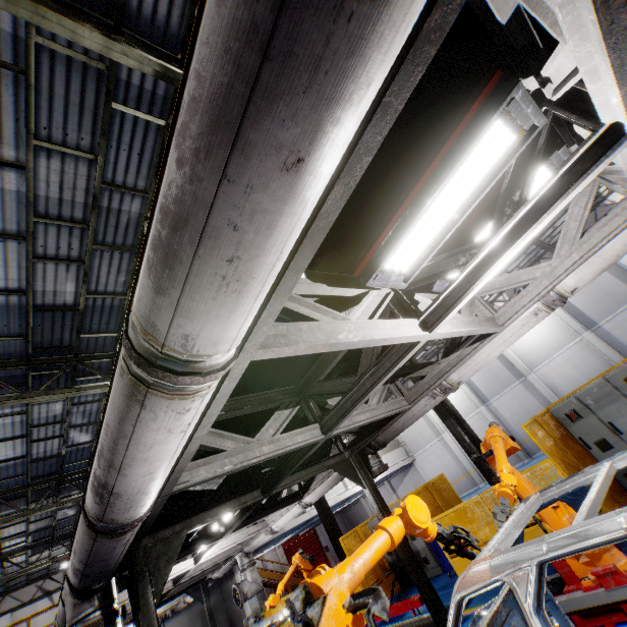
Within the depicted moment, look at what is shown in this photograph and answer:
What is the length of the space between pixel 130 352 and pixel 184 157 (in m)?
0.86

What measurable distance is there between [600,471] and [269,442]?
3.00 metres

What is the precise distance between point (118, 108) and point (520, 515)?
7498 millimetres

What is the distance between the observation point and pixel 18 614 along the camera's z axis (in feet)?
63.9

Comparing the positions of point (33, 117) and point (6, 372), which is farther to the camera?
point (6, 372)

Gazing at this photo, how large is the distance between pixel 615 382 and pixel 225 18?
963 centimetres

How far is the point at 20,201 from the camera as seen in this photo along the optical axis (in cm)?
568

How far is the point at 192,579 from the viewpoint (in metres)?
10.4

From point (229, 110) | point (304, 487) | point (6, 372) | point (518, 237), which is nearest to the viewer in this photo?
point (229, 110)

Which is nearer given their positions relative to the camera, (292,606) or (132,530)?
(292,606)

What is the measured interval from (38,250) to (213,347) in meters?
7.28

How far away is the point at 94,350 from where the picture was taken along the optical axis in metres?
8.99

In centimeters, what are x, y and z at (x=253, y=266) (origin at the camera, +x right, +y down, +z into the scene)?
(-20, -16, 110)

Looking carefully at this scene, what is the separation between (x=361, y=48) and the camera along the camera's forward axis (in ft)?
2.48

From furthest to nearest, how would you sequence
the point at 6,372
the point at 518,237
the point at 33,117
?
1. the point at 6,372
2. the point at 33,117
3. the point at 518,237

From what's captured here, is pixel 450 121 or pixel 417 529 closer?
pixel 450 121

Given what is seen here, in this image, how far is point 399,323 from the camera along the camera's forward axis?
298cm

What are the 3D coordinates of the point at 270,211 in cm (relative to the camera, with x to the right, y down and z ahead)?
(-13, -31, 98)

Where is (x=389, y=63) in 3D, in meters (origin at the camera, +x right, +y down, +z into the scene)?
(0.20, -0.67, 0.87)

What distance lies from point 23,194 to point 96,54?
2672 mm

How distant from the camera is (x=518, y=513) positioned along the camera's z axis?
2750 mm

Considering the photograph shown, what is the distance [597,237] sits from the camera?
3.75m

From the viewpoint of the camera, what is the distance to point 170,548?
4.09 m
